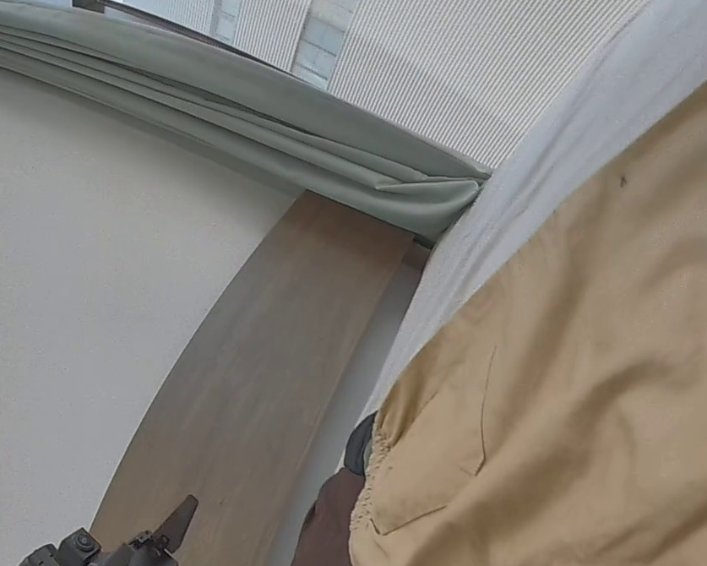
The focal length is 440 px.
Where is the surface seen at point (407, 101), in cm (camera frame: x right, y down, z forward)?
(13.4, -55.0, 136.6)

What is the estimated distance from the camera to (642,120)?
33.0 centimetres

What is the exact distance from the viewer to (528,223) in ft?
1.65

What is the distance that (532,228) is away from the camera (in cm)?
46.6

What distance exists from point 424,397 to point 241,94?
1.22 metres

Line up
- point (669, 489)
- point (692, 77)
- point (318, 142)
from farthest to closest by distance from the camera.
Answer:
point (318, 142), point (692, 77), point (669, 489)

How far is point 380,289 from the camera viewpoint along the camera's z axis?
53.15 inches

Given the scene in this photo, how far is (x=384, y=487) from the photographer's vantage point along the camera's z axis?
0.33 m

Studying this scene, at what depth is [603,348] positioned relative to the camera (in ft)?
0.56

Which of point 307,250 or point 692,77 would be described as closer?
point 692,77

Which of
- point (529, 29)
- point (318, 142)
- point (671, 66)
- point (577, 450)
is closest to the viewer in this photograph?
point (577, 450)

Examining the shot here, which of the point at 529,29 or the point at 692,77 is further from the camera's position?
the point at 529,29

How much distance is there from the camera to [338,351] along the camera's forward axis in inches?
47.49

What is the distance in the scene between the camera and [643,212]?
0.668 ft

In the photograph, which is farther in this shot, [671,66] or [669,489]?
[671,66]

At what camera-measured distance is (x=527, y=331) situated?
9.28 inches

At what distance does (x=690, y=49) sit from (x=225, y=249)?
1236 mm

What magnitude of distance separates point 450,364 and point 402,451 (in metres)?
0.08

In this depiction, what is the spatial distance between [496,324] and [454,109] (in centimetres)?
118.0

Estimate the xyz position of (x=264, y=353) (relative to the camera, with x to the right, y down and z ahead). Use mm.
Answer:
(-229, 170, 1166)

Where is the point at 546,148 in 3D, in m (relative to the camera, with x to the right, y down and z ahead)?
(0.285, -0.227, 0.665)

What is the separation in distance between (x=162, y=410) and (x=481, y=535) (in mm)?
1024

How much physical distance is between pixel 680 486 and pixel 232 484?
1.02m
